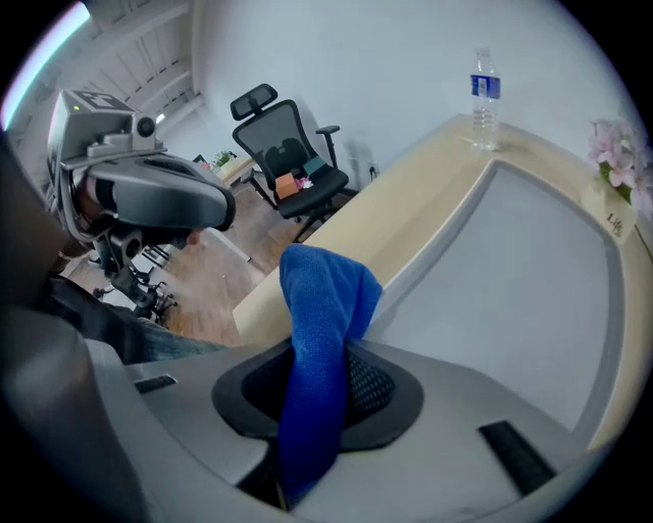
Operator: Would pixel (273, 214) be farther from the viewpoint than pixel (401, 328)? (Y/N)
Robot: Y.
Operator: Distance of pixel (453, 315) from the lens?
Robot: Approx. 9.6 cm.
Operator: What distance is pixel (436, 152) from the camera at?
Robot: Approx. 23.9 cm.
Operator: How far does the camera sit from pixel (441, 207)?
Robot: Approx. 16.6 cm.
